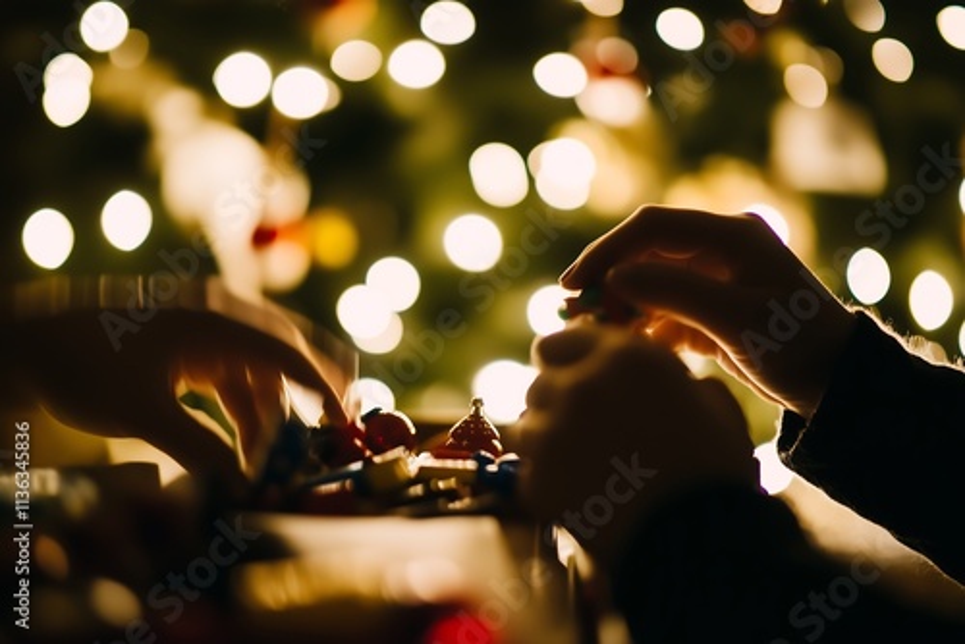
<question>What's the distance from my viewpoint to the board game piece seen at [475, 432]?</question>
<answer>72.5 centimeters</answer>
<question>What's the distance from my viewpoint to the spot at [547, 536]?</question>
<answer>60.4 centimeters</answer>
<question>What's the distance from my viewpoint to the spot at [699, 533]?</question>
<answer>52.3 centimeters</answer>
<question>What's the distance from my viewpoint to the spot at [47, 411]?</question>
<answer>69.7 centimeters</answer>
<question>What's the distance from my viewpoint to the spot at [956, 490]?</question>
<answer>60.2 centimeters</answer>
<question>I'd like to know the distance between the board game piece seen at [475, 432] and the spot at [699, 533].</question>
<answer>22.0 centimeters</answer>
